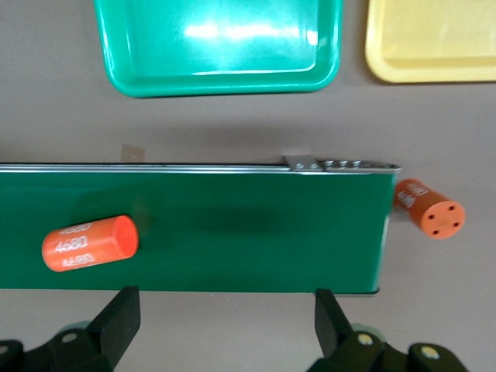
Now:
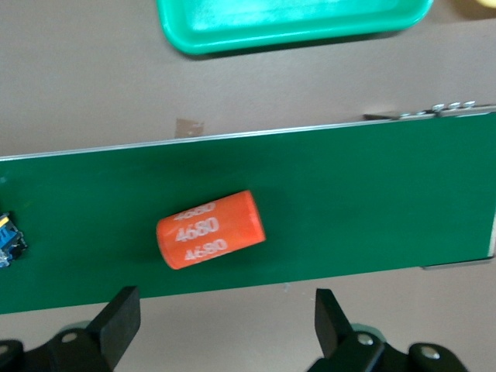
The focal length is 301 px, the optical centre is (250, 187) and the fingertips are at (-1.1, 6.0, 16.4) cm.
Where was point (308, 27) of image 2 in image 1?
[231, 83]
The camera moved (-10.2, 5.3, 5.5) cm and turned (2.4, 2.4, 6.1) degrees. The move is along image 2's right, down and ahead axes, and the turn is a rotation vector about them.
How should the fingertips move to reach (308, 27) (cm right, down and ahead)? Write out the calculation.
In image 1: (231, 83)
Lens distortion: small
Without the rotation = (231, 83) rotated by (-2.4, -2.4, -6.1) degrees = (208, 100)
Disparity in x = 208 - 308 = -100 px
Pixels from centre = 208 - 250 = -42 px
Depth = (focal length · move right - pixels from centre · move ahead) / disparity = (301 · (-10.2) - (-42) · 5.5) / (-100) = (-3070.2 - (-231)) / (-100) = -2839.2 / (-100) = 28.4 cm
Right of the camera ≈ 5.6 cm
Down from the camera ≈ -15.2 cm
Offset = (right, down, depth) - fingertips = (5.6, -15.2, 28.4) - (-1.1, 6.0, 16.4) = (6.7, -21.2, 12.0) cm
Between the fingers? no
